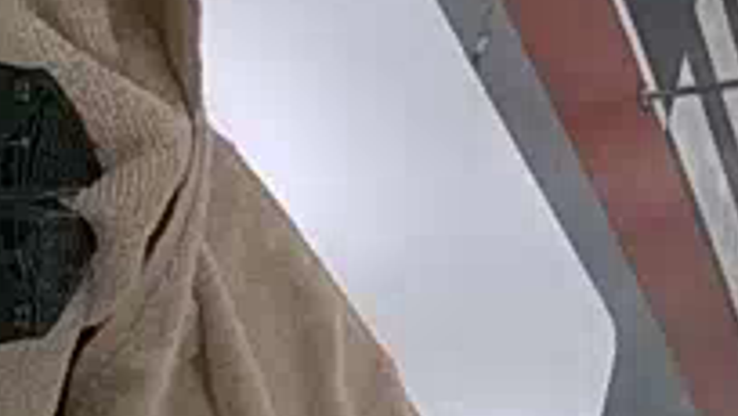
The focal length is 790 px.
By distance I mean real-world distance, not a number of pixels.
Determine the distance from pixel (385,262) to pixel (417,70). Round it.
approximately 6 inches
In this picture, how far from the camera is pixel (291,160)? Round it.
approximately 18 inches
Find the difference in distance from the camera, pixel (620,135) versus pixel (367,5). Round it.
approximately 105 inches
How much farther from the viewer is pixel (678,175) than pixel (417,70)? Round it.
approximately 127 inches
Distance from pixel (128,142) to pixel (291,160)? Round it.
approximately 9 inches
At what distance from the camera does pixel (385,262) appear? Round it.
approximately 21 inches
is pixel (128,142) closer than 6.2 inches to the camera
no
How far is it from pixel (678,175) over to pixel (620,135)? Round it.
approximately 30 inches
